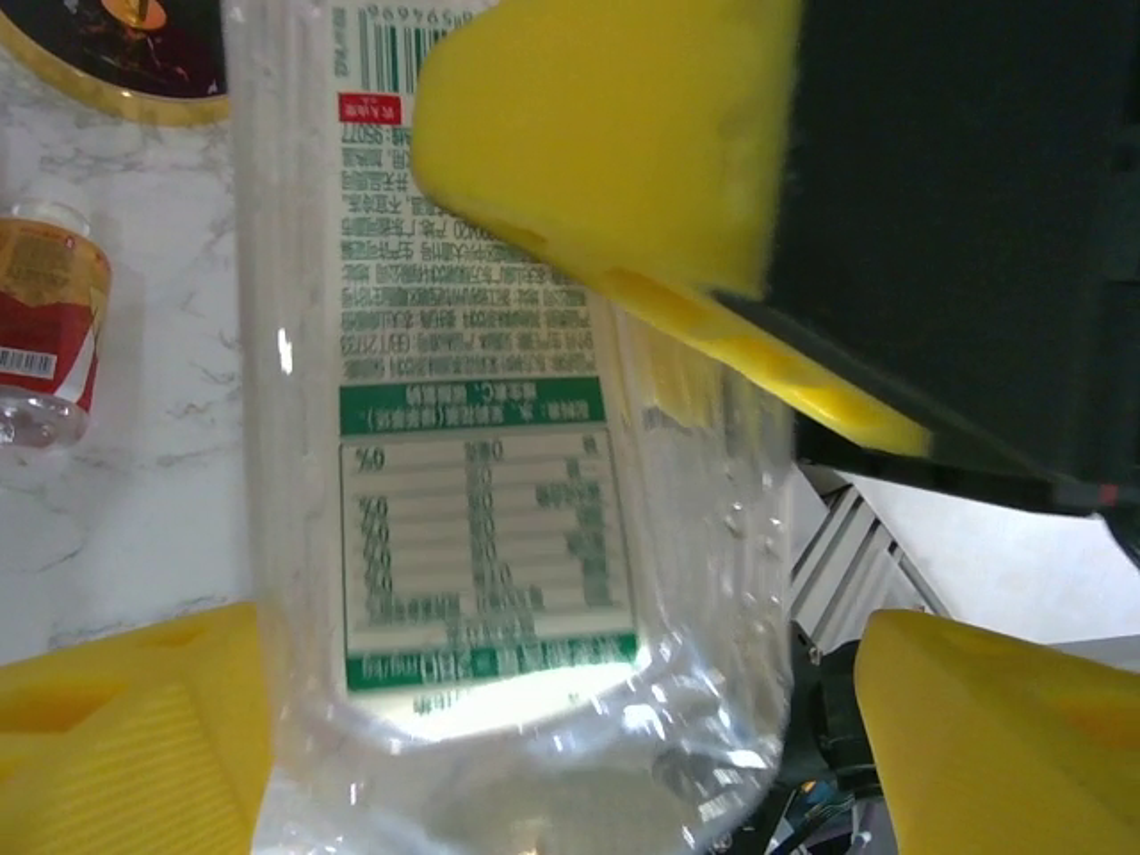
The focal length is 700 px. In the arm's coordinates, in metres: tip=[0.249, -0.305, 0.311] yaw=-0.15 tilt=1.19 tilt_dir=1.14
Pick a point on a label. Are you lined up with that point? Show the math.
Label: at (54, 271)
Going straight down, the gripper lands at: (188, 795)
Error right in the picture ~ -0.124 m
Error up in the picture ~ 0.197 m
Picture right, in the arm's axes = (cos(yaw), sin(yaw)) = (cos(-0.15), sin(-0.15)) = (0.989, -0.149)
Picture up, in the arm's axes = (-sin(yaw), cos(yaw)) = (0.149, 0.989)
Move = error right * picture right + error up * picture up = -0.124 * (0.989, -0.149) + 0.197 * (0.149, 0.989) = (-0.093, 0.213) m
Target = tip + move = (0.249, -0.305) + (-0.093, 0.213) = (0.156, -0.092) m
Distance to move = sqrt((-0.093)**2 + 0.213**2) = 0.232 m
Lined up (within 0.02 m)? 0.232 >= 0.02, so no
